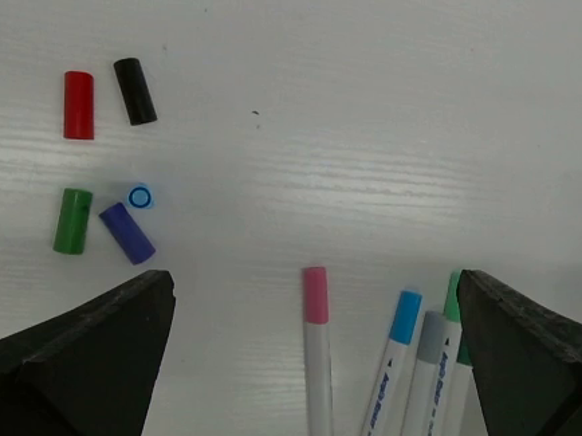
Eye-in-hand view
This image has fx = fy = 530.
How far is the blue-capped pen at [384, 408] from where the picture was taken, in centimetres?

30.5 cm

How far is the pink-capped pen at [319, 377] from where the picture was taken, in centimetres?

29.4 cm

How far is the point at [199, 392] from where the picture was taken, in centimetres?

27.8 cm

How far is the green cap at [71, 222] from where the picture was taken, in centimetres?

24.8 cm

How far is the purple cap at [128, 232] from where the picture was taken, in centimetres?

25.7 cm

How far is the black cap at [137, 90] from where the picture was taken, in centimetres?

25.4 cm

